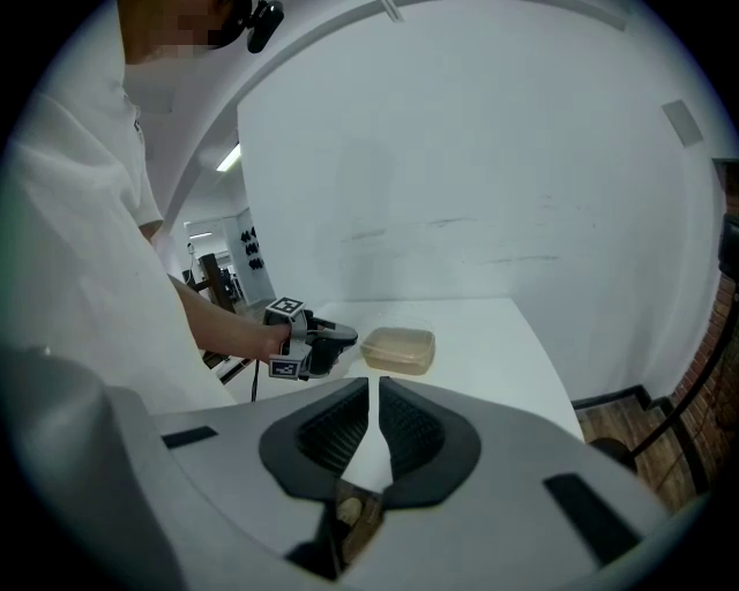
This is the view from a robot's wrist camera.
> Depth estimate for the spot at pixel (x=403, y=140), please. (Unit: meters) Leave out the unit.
0.481
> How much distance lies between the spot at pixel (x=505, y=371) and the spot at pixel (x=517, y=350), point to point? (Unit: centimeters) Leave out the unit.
7.8
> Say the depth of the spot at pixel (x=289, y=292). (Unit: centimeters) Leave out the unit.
96.8
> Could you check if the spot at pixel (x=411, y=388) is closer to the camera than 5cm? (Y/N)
N
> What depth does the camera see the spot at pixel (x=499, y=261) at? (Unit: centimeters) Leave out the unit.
51.2
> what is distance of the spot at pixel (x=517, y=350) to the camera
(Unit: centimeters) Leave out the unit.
32.0
